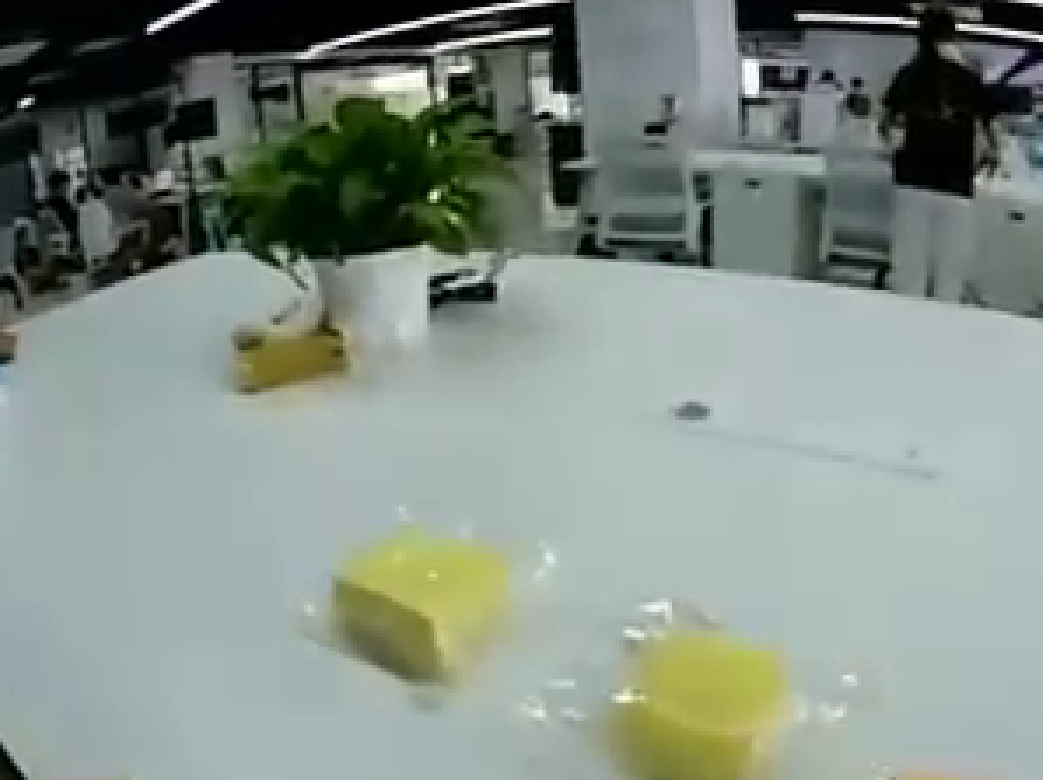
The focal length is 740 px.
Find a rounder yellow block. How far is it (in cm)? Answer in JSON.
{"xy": [705, 701], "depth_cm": 31.8}
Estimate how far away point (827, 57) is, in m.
5.304
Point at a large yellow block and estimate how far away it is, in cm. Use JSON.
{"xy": [418, 596], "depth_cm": 40.3}
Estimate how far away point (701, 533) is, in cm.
50.7
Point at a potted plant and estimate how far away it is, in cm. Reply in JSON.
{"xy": [372, 187], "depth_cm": 81.9}
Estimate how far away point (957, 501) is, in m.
0.505
